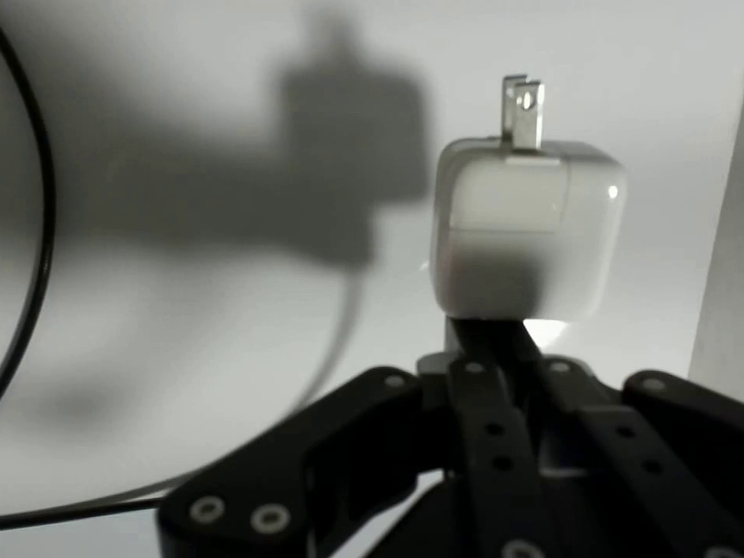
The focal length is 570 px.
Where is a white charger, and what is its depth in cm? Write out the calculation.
Pixel: (528, 191)
Opposite edges: (523, 319), (537, 80)
Size in pixels = √((537 − 523)² + (319 − 80)²) = 239 px
True size ≈ 5.9 cm
Distance = focal length × true size ÷ size in pixels = 570 × 5.9 ÷ 239 = 14.1 cm
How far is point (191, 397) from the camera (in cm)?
22.4
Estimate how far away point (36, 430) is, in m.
0.21
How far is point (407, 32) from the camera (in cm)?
20.7
